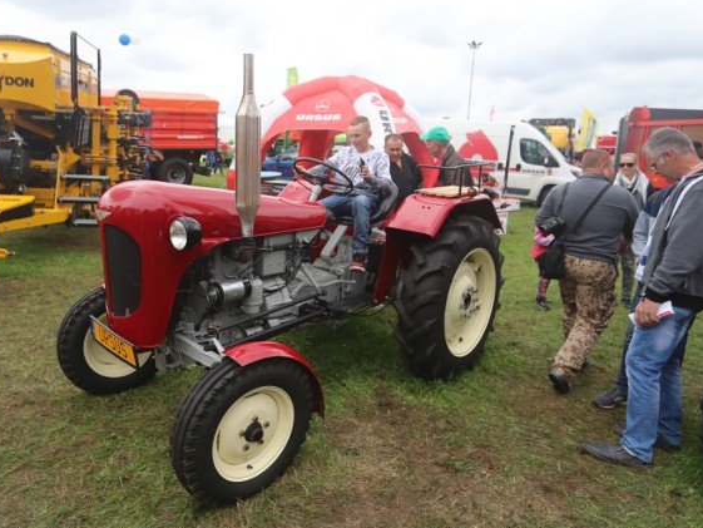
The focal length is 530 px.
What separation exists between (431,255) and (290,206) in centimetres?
94

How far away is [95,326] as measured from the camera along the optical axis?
251 cm

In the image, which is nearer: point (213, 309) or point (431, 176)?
point (213, 309)

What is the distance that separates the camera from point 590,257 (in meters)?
3.30

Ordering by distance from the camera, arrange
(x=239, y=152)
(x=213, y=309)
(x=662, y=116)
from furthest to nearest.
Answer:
(x=662, y=116) > (x=213, y=309) > (x=239, y=152)

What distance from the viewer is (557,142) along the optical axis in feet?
71.0

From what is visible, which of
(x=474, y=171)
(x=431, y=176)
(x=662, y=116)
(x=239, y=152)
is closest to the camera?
(x=239, y=152)

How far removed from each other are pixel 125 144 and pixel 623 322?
658 cm

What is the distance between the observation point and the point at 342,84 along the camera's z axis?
322 inches

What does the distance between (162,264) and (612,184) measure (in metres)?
2.78

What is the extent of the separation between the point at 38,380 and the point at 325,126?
546 cm

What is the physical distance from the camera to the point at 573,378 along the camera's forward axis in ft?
11.6

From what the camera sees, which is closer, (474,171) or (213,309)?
(213,309)

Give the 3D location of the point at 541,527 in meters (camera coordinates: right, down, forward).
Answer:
(0.78, 1.08, 2.18)

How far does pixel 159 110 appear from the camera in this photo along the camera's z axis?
42.8 feet

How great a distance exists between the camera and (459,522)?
2189 millimetres

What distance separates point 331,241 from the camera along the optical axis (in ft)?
11.5

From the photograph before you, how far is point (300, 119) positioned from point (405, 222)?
17.2 feet

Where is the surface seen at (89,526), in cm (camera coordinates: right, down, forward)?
(-104, 104, 208)

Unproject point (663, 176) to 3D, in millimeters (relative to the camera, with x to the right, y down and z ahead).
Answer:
(1526, -430, 2592)

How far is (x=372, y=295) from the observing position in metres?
3.61

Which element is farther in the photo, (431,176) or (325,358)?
(431,176)

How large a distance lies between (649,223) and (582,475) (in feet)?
5.80
